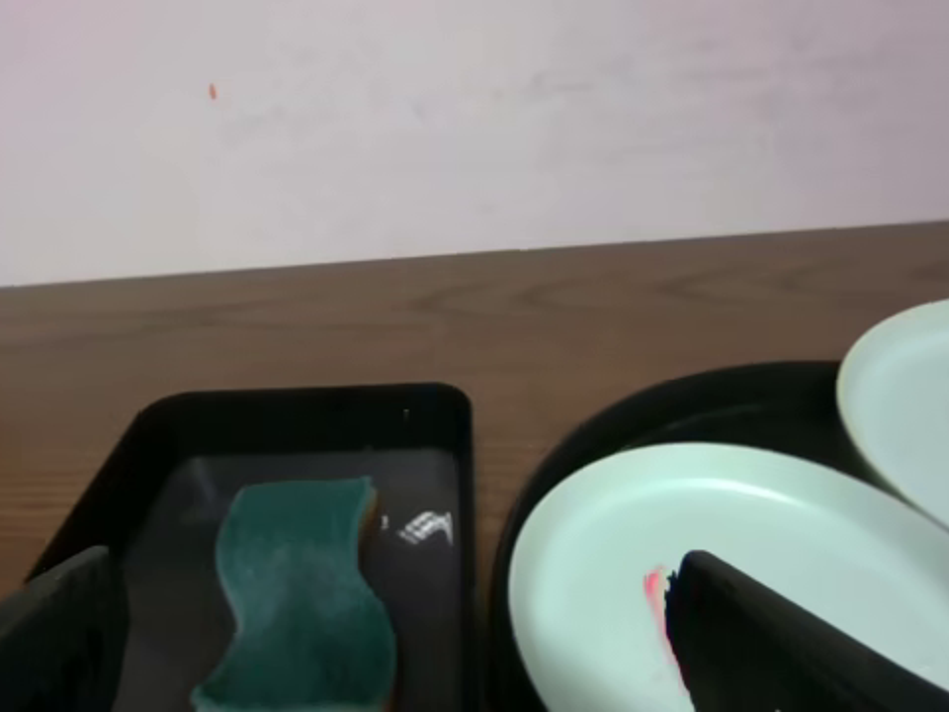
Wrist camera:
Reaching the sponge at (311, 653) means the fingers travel 3.1 centimetres left, 12.9 centimetres down and 9.3 centimetres forward.
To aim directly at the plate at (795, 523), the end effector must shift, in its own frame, down.
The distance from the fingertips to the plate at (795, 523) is 27.3 centimetres.
